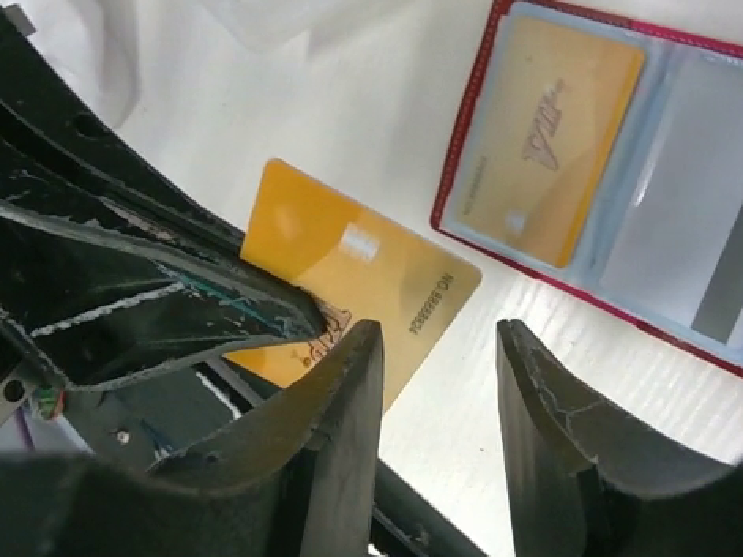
On a slide of this picture viewed from its reverse side, which way from the yellow-orange card @ (371, 269) is the yellow card @ (562, 70), left or right?
A. left
B. right
=> A
If the yellow card @ (562, 70) is struck on the side facing away from the yellow-orange card @ (371, 269), which way does it get knocked from the camera's view, left or right?
A. left
B. right
=> A
With only the camera's flash lighting them and equally reflective surfaces, which should I tell someone will look dimmer, the yellow-orange card @ (371, 269) or the yellow card @ (562, 70)?
A. the yellow card
B. the yellow-orange card
=> A
